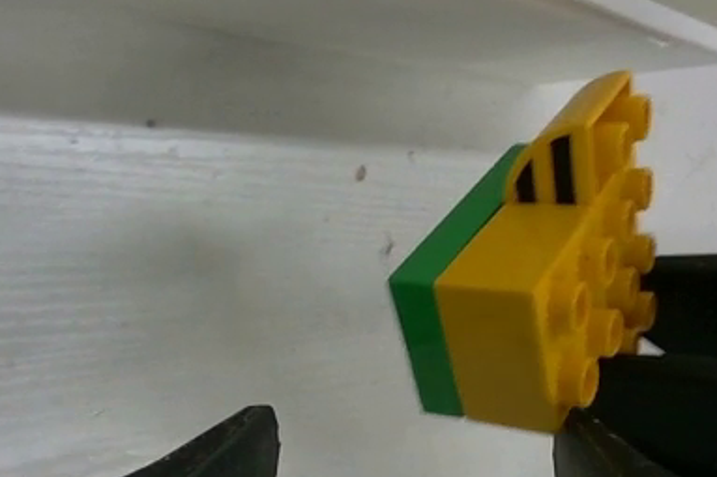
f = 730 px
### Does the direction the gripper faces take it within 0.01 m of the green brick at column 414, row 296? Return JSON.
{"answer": false}

